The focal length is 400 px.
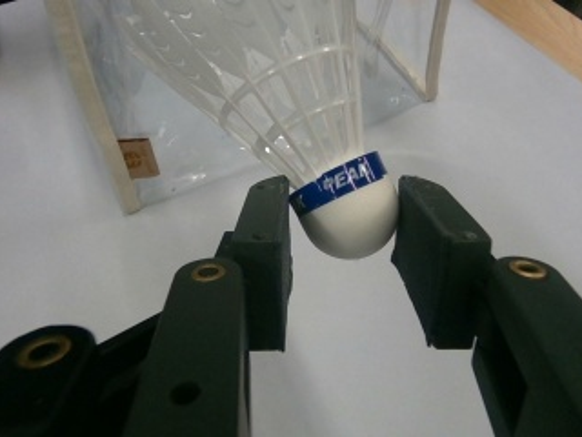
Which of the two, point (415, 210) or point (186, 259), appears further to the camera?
point (186, 259)

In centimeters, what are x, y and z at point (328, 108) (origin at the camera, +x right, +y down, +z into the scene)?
(0.9, -2.7, 9.8)

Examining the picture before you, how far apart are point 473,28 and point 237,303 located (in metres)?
0.390

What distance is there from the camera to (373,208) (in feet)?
0.323

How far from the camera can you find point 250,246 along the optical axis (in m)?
0.078

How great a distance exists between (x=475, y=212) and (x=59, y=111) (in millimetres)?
330

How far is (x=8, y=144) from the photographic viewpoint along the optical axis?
1.033 ft

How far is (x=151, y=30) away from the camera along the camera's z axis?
0.321ft

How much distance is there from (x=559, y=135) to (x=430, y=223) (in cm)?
27.3

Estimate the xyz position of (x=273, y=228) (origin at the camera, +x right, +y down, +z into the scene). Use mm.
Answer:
(-3, 2, 82)

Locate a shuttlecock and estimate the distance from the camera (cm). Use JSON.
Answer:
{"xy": [344, 213], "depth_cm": 9.8}

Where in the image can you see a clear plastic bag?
(168,101)

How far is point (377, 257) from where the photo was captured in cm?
24.7

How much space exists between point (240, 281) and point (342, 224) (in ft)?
0.119

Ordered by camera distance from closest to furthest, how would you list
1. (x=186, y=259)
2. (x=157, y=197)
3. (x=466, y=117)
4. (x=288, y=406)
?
(x=288, y=406), (x=186, y=259), (x=157, y=197), (x=466, y=117)

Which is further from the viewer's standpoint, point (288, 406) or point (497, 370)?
point (288, 406)

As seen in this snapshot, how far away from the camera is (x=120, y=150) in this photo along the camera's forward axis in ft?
0.772

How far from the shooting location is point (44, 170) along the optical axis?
0.300 m

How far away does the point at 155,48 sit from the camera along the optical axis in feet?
0.325
